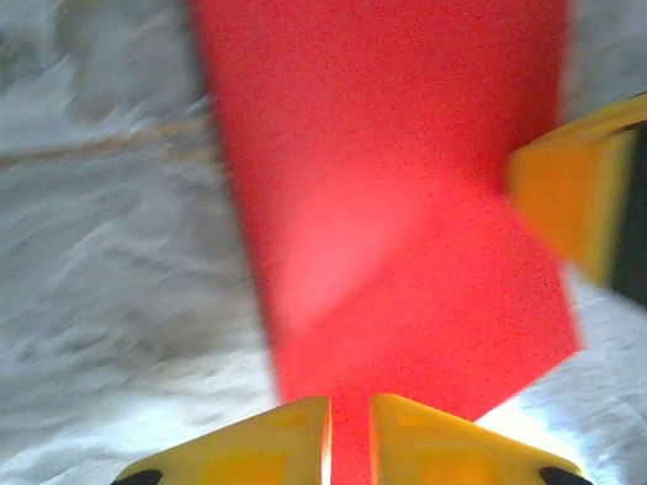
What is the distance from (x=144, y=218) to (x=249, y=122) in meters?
0.03

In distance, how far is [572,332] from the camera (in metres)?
0.18

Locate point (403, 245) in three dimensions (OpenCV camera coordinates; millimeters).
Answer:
(20, 1, 119)

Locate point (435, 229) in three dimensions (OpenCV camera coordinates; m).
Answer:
(0.029, -0.003, 0.123)

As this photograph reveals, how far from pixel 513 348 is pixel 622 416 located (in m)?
0.14

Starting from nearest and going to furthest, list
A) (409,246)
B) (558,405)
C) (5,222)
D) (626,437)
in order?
(5,222)
(409,246)
(558,405)
(626,437)

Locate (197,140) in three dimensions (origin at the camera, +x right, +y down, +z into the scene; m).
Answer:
(-0.022, -0.018, 0.085)

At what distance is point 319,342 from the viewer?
0.12 m

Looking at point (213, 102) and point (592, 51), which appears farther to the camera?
point (592, 51)

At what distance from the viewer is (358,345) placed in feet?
0.40

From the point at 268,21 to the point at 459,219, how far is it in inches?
2.77

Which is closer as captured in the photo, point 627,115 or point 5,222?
point 5,222

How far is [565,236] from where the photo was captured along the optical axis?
4.38 inches

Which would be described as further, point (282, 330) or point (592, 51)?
point (592, 51)

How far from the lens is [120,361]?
0.303 ft

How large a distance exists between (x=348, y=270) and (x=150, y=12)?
65 millimetres

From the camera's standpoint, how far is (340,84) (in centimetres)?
9.5

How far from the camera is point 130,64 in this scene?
2.97 inches

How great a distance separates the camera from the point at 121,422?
0.10 m

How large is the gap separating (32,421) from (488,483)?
78 millimetres

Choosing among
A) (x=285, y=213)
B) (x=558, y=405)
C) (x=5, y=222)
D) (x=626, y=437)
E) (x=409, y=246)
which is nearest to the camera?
(x=5, y=222)

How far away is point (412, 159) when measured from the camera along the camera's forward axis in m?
0.11

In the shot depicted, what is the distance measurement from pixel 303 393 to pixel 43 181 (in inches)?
2.95
